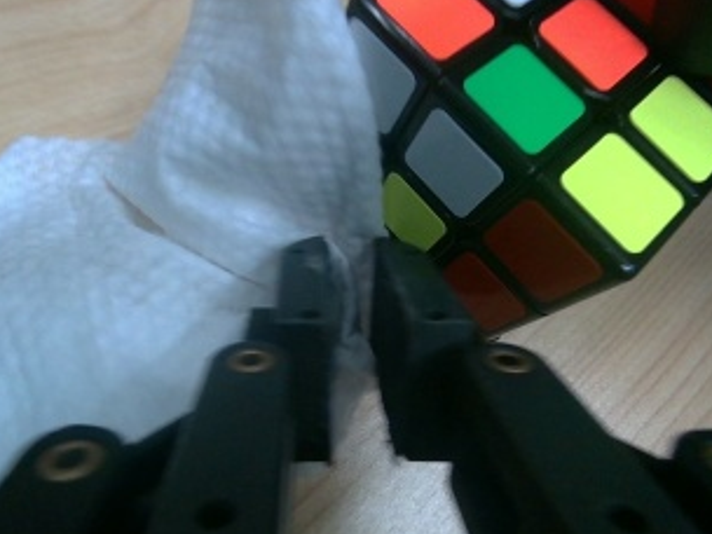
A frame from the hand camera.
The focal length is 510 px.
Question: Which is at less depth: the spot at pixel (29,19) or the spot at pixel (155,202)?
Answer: spot at pixel (155,202)

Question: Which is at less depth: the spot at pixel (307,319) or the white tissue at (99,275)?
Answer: spot at pixel (307,319)

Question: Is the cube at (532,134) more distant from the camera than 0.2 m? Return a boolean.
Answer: false

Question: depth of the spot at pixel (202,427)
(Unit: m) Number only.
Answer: 0.050

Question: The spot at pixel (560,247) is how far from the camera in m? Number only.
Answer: 0.075

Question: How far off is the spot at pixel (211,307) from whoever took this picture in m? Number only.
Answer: 0.092

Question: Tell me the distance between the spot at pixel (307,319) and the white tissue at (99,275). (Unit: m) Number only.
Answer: 0.045

